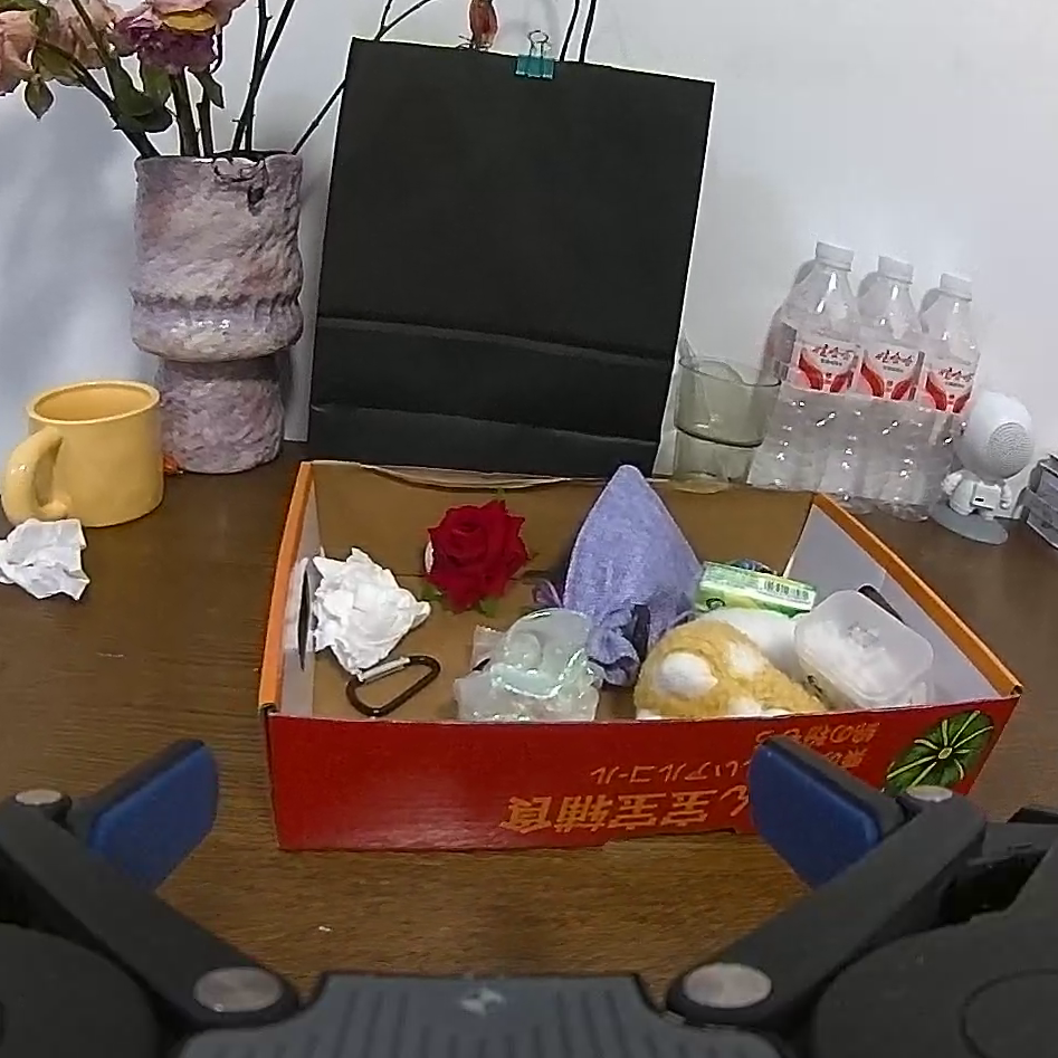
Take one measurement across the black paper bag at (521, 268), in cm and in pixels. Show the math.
True size ≈ 25.3 cm
Edges: (321, 244), (685, 289)
Size in the image = sqrt((685 - 321)^2 + (289 - 244)^2) = 367 px
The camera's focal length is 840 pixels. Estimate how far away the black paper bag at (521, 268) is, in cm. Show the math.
Depth = focal length * true size / size in the image = 840 * 25.3 / 367 = 57.9 cm
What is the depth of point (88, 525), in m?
0.519
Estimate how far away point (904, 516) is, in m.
0.701
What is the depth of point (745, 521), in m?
0.517
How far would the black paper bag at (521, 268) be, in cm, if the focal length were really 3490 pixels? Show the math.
Depth = focal length * true size / size in the image = 3490 * 25.3 / 367 = 240.6 cm
